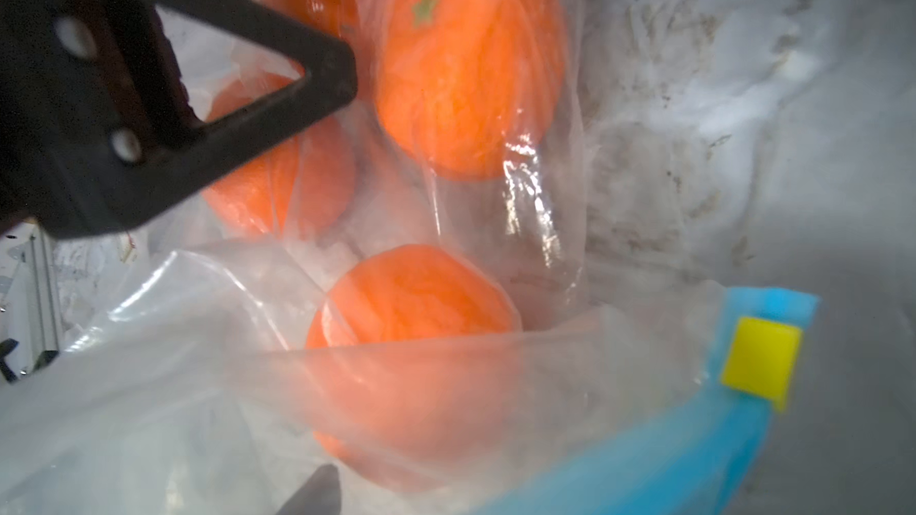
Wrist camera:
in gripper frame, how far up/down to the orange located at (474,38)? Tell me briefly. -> It's 10.3 centimetres up in the gripper's frame.
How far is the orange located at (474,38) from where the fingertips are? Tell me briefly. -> Around 11.9 centimetres, I'd say.
